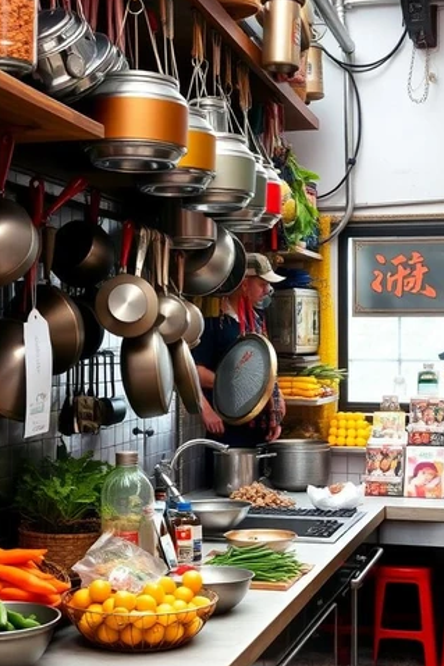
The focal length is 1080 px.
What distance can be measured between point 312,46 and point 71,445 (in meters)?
2.56

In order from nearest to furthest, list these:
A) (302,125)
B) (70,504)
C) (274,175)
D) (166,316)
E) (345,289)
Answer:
(70,504), (166,316), (274,175), (302,125), (345,289)

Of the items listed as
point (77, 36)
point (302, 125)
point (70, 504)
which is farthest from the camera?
point (302, 125)

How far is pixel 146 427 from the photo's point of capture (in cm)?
472

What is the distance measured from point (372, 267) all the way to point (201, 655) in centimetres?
428

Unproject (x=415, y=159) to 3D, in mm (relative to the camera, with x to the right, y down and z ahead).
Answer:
(1166, -1048, 6481)

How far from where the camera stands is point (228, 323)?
522 centimetres

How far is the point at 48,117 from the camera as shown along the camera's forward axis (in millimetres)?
2439

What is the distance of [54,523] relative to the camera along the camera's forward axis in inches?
125

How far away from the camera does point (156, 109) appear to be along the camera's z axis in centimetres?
284

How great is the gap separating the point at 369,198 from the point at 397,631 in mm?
2569

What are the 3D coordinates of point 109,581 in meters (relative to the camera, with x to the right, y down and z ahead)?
(-0.28, 0.63, 2.72)

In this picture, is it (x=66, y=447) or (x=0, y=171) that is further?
(x=66, y=447)

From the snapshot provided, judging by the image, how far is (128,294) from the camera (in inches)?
135

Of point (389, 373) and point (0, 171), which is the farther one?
point (389, 373)

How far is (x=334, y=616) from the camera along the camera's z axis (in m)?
4.11

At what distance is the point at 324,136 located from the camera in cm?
665

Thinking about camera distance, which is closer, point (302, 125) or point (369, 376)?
point (302, 125)

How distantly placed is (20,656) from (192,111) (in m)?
1.85

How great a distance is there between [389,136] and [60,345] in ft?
12.6

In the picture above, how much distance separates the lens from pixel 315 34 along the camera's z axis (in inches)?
237

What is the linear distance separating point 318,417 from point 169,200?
2786mm

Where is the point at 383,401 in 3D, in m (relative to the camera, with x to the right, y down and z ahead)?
(0.95, 0.40, 6.33)
